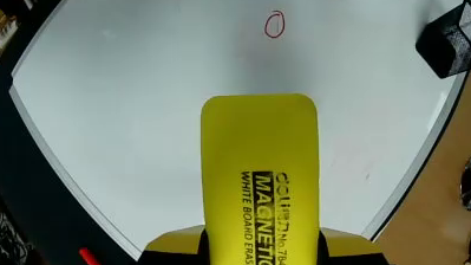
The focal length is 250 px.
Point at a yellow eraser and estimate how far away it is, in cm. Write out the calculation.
Pixel: (259, 149)
Opposite edges: (204, 210), (318, 210)
Size in pixels = 318 - 204 = 114 px
Real size: about 4.3 cm
Depth = focal length * real size / size in pixels = 250 * 4.3 / 114 = 9.4 cm
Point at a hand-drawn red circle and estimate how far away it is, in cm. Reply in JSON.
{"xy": [279, 27], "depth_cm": 29.7}
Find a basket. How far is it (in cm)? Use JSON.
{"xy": [455, 43], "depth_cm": 24.4}
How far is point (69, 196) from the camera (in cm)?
25.8
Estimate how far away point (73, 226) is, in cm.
25.7
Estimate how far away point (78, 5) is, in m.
0.275
